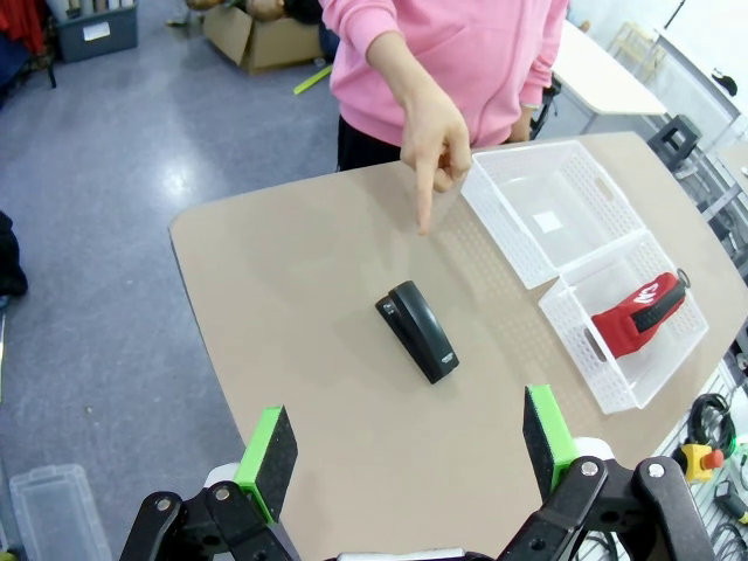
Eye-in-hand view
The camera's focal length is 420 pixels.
The stapler is the target. Which way does the stop button have to move in the image to reach it, right or left? Answer: left
In the image, is the stapler down or up with respect to the stop button? Answer: up
